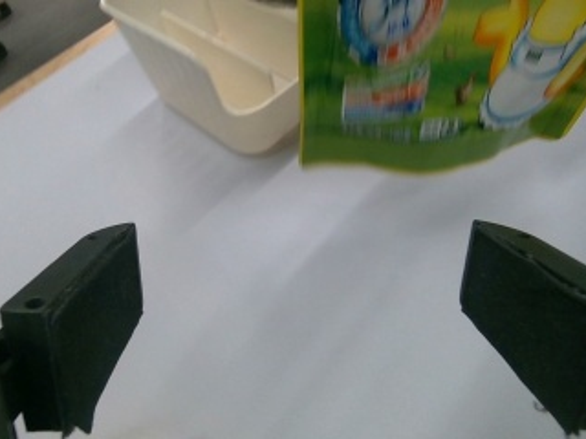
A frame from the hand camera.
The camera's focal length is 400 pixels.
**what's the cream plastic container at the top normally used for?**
It's normally used for holding and organizing small items.

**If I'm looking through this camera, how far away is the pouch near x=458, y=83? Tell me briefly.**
Looks like 7.1 inches.

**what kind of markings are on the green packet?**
Colorful printed graphics and a cartoon character

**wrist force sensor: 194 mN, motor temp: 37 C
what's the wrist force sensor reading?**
194 mN

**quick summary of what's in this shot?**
Two black gripper fingers are over a white surface, with a green printed packet and a cream plastic container near the top.

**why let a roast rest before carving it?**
Resting lets the juices settle so less runs out when you slice it.

